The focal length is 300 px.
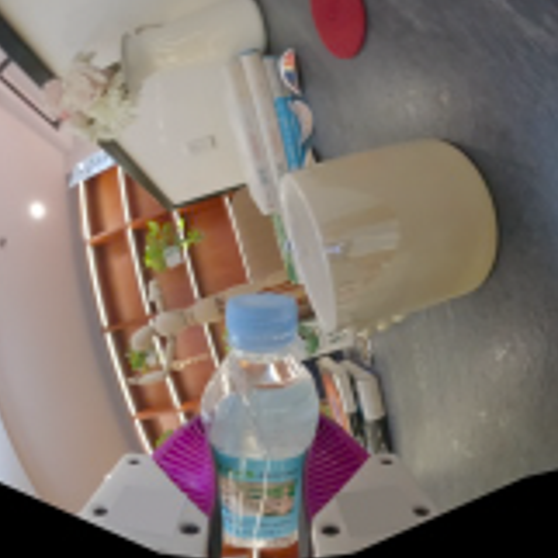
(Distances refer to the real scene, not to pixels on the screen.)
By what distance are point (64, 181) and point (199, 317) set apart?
109.55 inches

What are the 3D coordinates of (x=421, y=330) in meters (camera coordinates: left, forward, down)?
(-0.114, 0.220, 0.040)

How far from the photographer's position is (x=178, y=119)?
28.28 inches

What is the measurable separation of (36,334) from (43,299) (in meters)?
0.286

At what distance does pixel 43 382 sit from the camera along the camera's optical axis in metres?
1.432

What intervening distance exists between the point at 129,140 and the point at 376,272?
866 millimetres

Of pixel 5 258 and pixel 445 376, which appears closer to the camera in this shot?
pixel 445 376

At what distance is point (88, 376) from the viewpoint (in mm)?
1953

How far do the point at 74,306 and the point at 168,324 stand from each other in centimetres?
221.5

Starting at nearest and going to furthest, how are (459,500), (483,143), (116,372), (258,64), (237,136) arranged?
1. (483,143)
2. (459,500)
3. (258,64)
4. (237,136)
5. (116,372)

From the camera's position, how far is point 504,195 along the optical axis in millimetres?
96

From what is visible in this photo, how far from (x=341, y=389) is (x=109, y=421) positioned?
7.806 ft

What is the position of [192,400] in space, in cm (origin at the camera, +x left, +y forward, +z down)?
(72.8, 236.0, 103.2)

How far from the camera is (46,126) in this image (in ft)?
6.078

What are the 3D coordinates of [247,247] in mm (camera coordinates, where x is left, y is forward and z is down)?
(106, 1035, -108)

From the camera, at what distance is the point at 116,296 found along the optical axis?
2388 millimetres

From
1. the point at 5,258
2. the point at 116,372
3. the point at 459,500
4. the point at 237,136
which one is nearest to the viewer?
the point at 459,500

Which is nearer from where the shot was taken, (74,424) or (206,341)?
(74,424)

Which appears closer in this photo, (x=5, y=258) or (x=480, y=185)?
(x=480, y=185)

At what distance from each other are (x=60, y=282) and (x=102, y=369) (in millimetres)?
814

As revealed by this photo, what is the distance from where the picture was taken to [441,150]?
4.52 inches

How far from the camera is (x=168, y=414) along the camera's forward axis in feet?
7.182

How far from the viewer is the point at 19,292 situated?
143.6 centimetres
